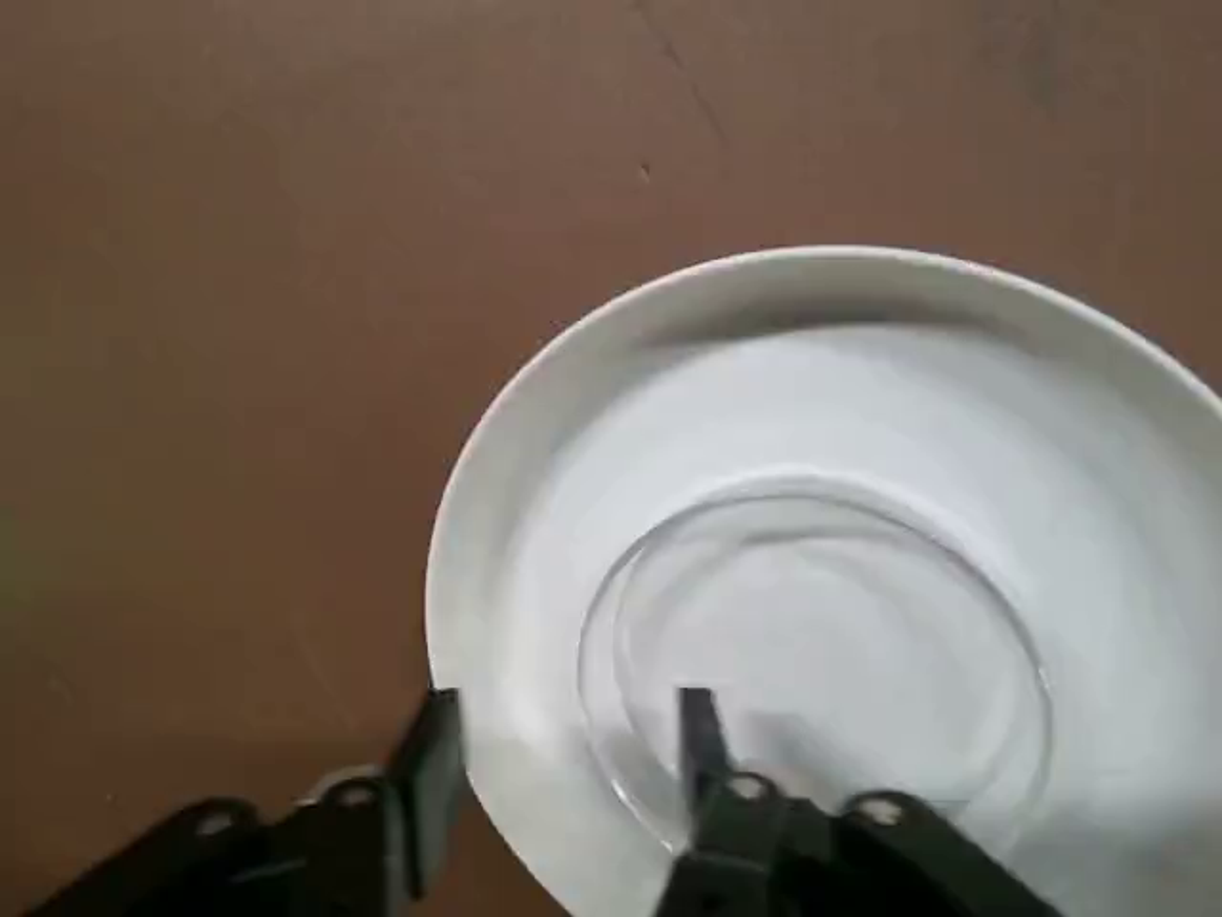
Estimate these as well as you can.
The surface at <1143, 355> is 16 millimeters above the table.
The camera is 163 millimeters above the table.
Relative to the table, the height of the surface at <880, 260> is 15 millimeters.
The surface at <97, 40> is 0 millimeters above the table.
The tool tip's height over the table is 36 millimeters.
